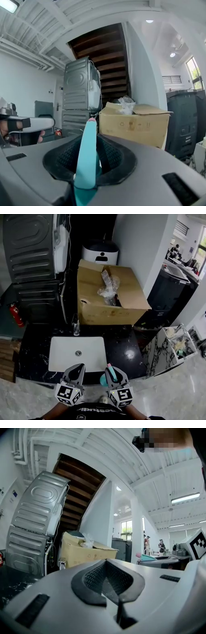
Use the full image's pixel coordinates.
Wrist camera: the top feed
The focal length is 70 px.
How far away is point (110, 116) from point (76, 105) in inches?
22.44

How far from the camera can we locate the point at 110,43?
125.7 centimetres

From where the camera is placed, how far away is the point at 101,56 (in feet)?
4.978

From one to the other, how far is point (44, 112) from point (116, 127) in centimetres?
209.8

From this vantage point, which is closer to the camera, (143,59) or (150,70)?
(150,70)

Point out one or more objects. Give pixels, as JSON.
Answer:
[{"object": "bottle", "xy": [86, 161]}]

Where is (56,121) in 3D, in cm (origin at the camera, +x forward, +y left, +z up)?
(215.0, 166.8, -70.1)

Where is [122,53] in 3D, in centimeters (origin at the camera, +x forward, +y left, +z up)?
(141.0, -48.9, 115.0)

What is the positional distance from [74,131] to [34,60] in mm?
2132

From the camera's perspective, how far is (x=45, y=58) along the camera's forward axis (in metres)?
1.332

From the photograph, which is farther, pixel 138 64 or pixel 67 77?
pixel 138 64

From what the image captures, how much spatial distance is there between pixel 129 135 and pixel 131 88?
2087 millimetres

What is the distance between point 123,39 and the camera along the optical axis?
3.798 feet

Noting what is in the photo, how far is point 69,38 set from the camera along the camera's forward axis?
3.198ft

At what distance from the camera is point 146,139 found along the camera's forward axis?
44.2cm

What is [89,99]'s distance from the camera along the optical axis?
902 mm

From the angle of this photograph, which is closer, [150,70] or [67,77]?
[150,70]

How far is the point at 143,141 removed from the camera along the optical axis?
0.447 metres
